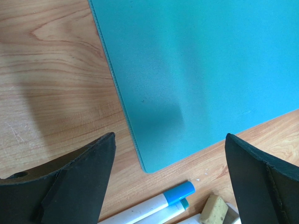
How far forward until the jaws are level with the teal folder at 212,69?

0.072 m

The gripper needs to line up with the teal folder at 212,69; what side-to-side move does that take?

0.039 m right

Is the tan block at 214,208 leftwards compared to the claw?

no

